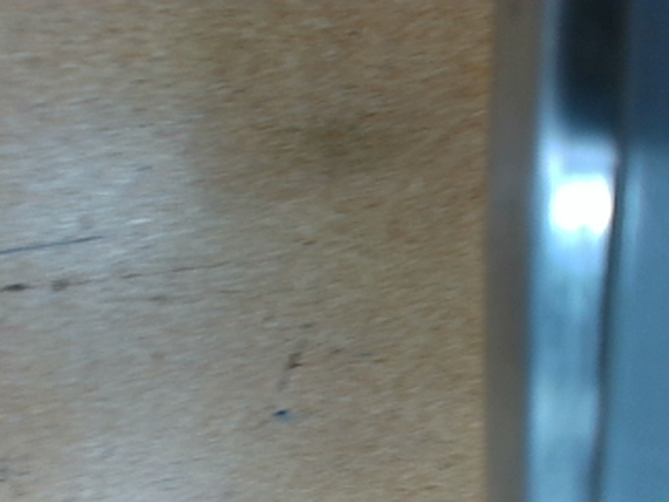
For point (136, 151) and point (233, 415), whose distance to the camera is larger?

point (233, 415)

how far between point (134, 383) and point (408, 57)
Measure in centimeters.

about 14.7 centimetres

Camera distance of point (408, 57), in centimeters?

about 22.1 centimetres

How far from the camera would you say point (458, 373) is, in centimeters?

about 26.3 centimetres

Could you estimate how far point (306, 448) is from the camera, in centimeters?

about 24.9 centimetres

How far does point (458, 126) lie from the point of view of this shot, in centimeters?

about 23.4 centimetres

